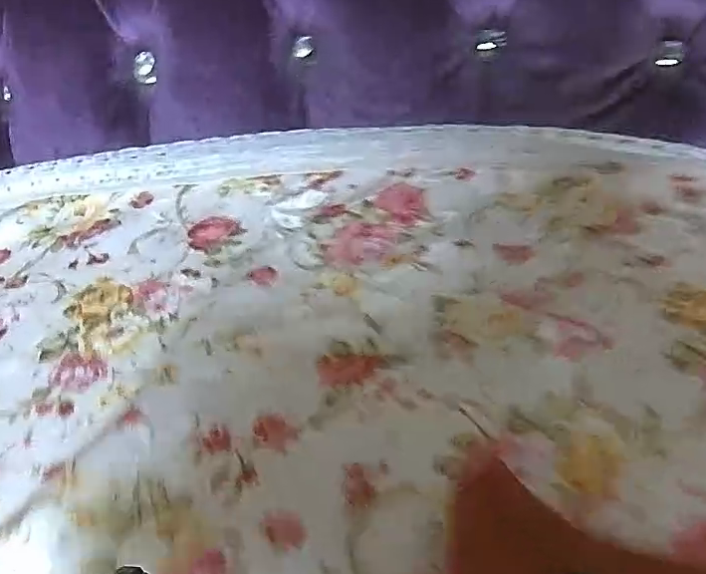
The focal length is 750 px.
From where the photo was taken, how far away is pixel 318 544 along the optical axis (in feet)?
0.645

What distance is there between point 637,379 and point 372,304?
0.100 m

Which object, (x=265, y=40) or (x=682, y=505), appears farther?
(x=265, y=40)

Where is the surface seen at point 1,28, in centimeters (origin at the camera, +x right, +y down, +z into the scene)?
(-20.2, -15.8, 38.4)

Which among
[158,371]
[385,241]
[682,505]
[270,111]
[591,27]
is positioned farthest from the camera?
[270,111]

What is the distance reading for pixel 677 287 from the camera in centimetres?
27.3

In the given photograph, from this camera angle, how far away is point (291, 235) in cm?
31.6

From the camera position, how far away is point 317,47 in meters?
0.386

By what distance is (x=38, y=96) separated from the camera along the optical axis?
0.404 m

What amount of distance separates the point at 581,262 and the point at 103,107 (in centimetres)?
28.0

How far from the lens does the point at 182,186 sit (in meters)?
0.360

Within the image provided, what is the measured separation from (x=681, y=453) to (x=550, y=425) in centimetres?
4.3

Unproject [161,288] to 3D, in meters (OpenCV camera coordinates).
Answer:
(-0.078, -0.001, 0.298)

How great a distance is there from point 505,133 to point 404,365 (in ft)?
0.555

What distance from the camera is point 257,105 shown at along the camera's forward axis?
15.92 inches

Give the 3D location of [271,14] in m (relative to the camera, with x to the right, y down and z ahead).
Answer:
(-0.043, -0.148, 0.382)

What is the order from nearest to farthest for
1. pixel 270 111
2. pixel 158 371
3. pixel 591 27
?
pixel 158 371 → pixel 591 27 → pixel 270 111

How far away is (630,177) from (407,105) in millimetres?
124

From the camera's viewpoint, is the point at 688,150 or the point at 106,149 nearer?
the point at 688,150

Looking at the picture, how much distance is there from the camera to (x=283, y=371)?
252 mm

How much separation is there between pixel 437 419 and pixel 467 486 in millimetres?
28

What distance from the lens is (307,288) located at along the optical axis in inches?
11.30
